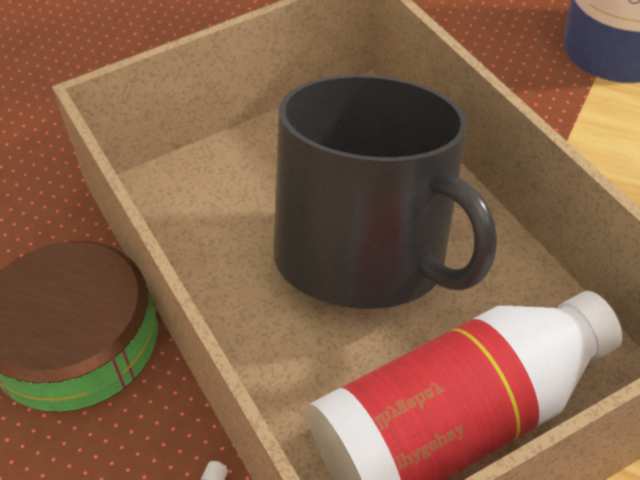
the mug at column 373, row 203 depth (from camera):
415 millimetres
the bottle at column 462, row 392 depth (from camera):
384 millimetres
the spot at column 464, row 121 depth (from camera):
439 millimetres
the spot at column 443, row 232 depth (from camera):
448 millimetres
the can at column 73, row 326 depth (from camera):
441 millimetres
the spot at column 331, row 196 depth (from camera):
418 millimetres
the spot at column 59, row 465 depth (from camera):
433 millimetres
